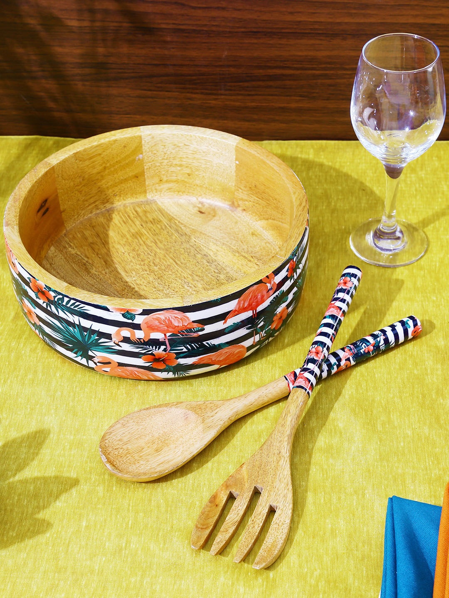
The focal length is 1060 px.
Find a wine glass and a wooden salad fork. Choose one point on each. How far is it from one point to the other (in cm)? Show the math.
Wine glass: pixel (396, 133), depth ≈ 89.6 cm
Wooden salad fork: pixel (272, 455), depth ≈ 79.3 cm
Offset across the image ≈ 27.9 cm
Depth offset = 89.6 − 79.3 = 10.3 cm
Straight-line distance = √(offset across the image² + depth offset²) = √(27.9² + 10.3²) = 29.7 cm
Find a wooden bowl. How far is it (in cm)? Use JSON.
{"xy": [157, 250], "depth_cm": 96.0}
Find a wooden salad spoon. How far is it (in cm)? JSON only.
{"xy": [207, 418], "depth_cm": 82.3}
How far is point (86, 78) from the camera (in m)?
1.128
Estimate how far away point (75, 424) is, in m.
0.840
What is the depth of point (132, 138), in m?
0.987
